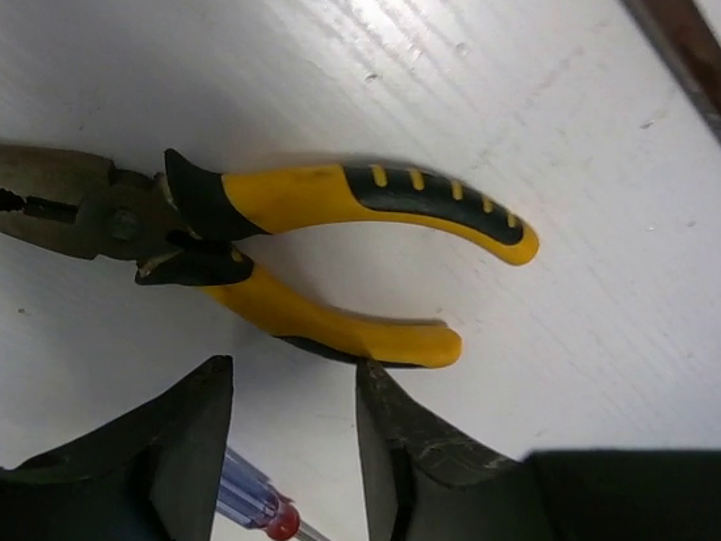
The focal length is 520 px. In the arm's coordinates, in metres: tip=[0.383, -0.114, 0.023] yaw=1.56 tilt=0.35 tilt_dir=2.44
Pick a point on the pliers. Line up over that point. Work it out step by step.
Pliers: pixel (62, 201)
Spot straight below the gripper: (285, 350)
Error right in the image ≈ -0.048 m
Error up in the image ≈ 0.058 m
Image right, in the arm's axes = (cos(yaw), sin(yaw)) = (cos(1.56), sin(1.56)) = (0.011, 1.000)
Image up, in the arm's axes = (-sin(yaw), cos(yaw)) = (-1.000, 0.011)
Move = error right · image right + error up · image up = -0.048 · (0.011, 1.000) + 0.058 · (-1.000, 0.011) = (-0.059, -0.047) m
Goal = tip + move = (0.383, -0.114) + (-0.059, -0.047) = (0.324, -0.161) m
Length of the move = √((-0.059)² + (-0.047)²) = 0.075 m
Lined up already (within 0.02 m)? 0.075 ≥ 0.02, so no
